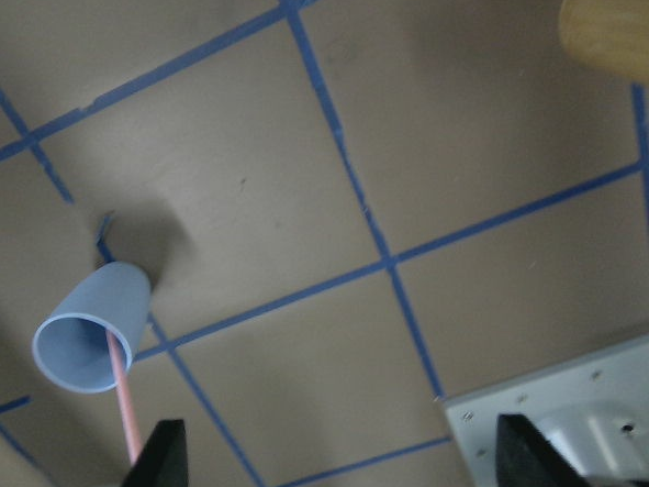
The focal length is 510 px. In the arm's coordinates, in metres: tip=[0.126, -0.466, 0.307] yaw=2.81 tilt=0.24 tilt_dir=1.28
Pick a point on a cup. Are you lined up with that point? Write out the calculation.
Cup: at (93, 335)
Spot straight below the gripper: (308, 188)
Offset right in the picture ≈ -0.189 m
Offset up in the picture ≈ -0.112 m
Picture right, in the arm's axes = (cos(yaw), sin(yaw)) = (cos(2.81), sin(2.81)) = (-0.946, 0.326)
Picture up, in the arm's axes = (-sin(yaw), cos(yaw)) = (-0.326, -0.946)
Move = offset right × picture right + offset up × picture up = -0.189 × (-0.946, 0.326) + (-0.112) × (-0.326, -0.946) = (0.215, 0.044) m
New position = tip + move = (0.126, -0.466) + (0.215, 0.044) = (0.341, -0.422) m
Distance to move = √(0.215² + 0.044²) = 0.219 m
Lined up (within 0.02 m)? 0.219 ≥ 0.02, so no
